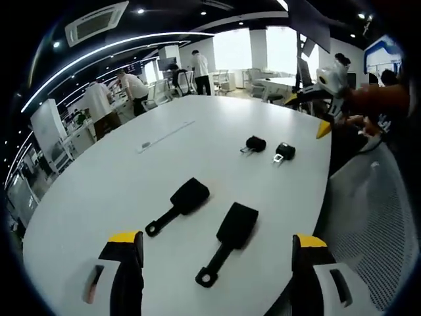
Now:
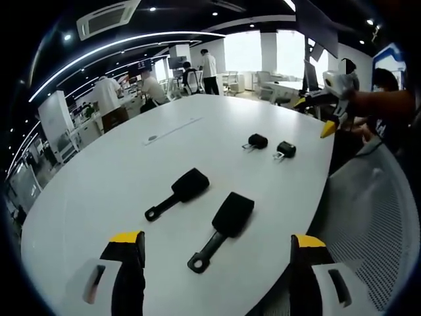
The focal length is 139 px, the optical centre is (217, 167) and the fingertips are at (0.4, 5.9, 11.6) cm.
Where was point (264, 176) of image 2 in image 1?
[264, 182]
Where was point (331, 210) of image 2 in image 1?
[333, 214]
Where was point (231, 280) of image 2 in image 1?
[240, 292]
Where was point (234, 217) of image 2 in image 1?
[239, 229]
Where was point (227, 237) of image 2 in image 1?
[232, 249]
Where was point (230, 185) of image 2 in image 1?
[230, 192]
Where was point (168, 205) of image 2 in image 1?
[168, 218]
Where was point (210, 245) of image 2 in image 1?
[216, 258]
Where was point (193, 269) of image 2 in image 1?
[201, 284]
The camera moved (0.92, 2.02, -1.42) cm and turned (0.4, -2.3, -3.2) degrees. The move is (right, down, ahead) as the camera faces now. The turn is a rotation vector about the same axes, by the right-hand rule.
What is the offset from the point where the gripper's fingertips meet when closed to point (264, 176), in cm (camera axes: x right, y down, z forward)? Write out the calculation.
Same point in image 1: (264, 182)
Lens distortion: small
Without the rotation = (264, 182) rotated by (-0.4, 2.3, 3.2) degrees = (269, 186)
Disparity in y = 186 − 176 = 10 px
Pixels from centre = 186 − 167 = 19 px
Depth = (focal length × move down − pixels from centre × move ahead) ÷ disparity = (139 × 2.02 − 19 × (-1.42)) ÷ 10 = (280.78 − (-26.98)) ÷ 10 = 307.76 ÷ 10 = 30.8 cm
Right of the camera ≈ 10.7 cm
Down from the camera ≈ 2.1 cm
Offset = (right, down, depth) − fingertips = (10.7, 2.1, 30.8) − (0.4, 5.9, 11.6) = (10.3, -3.8, 19.2) cm
Between the fingers? no
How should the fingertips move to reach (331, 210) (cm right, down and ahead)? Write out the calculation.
Same point in image 1: (333, 214)
Lens distortion: too large to triangulate
Depth by eye ≈ 21.3 cm
Right of the camera ≈ 24.1 cm
Down from the camera ≈ 9.1 cm
Offset = (right, down, depth) − fingertips = (24.1, 9.1, 21.3) − (0.4, 5.9, 11.6) = (23.7, 3.2, 9.7) cm
Between the fingers? no
